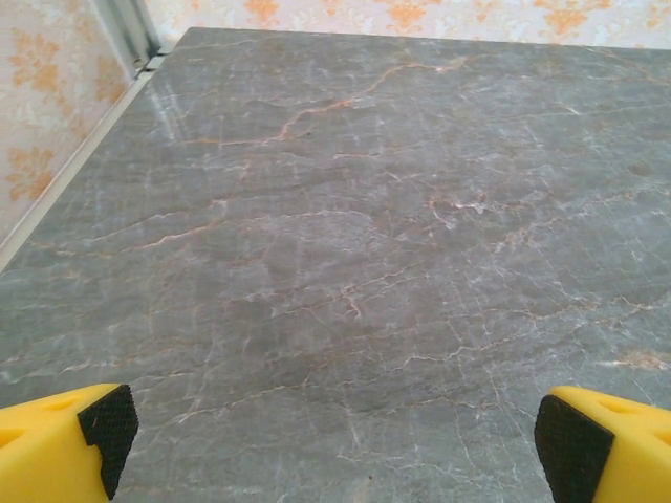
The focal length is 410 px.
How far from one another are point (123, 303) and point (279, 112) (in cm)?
19.6

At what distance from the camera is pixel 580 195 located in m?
0.276

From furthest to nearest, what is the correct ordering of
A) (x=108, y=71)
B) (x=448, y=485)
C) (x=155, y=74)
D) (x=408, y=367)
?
(x=108, y=71), (x=155, y=74), (x=408, y=367), (x=448, y=485)

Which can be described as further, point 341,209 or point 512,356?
point 341,209

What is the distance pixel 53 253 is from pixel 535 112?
370 mm

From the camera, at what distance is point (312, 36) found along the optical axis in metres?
0.417

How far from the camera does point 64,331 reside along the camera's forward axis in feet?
0.780

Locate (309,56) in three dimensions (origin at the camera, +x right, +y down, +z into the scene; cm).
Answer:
(-2.0, -18.9, 39.4)

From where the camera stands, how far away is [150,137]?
1.104 ft

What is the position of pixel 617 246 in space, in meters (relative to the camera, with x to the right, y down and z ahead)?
(0.176, -0.004, 0.251)

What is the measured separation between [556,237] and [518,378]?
0.328 feet

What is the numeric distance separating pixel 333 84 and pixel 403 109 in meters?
0.070

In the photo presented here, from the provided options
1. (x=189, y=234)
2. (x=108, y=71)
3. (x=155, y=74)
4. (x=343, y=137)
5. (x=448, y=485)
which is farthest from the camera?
(x=108, y=71)

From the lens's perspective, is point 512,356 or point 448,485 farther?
point 512,356

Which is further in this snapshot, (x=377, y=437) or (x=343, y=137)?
(x=343, y=137)

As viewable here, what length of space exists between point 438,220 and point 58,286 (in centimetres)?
24.6

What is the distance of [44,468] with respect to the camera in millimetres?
69

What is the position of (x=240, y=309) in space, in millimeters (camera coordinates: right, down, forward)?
(-52, 33, 240)

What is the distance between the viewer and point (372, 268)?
0.825 ft

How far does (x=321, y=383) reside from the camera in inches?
8.38

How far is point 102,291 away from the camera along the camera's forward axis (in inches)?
9.93

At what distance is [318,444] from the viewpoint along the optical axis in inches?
7.71

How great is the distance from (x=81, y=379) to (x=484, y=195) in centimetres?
27.0
